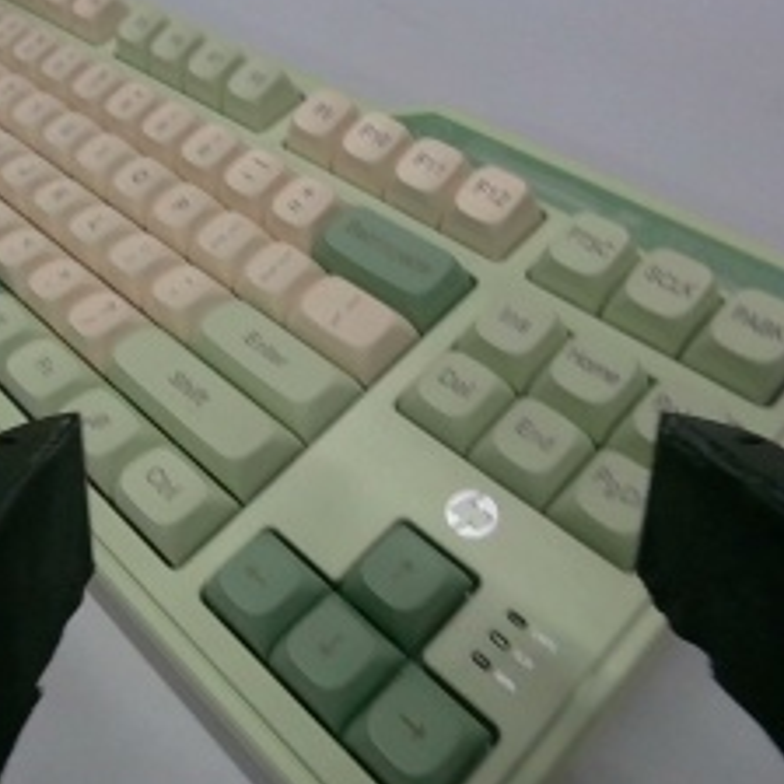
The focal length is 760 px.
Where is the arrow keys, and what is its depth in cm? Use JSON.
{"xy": [344, 638], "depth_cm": 13.2}
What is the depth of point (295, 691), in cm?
13.4
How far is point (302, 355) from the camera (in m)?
0.169
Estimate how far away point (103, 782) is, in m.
0.149
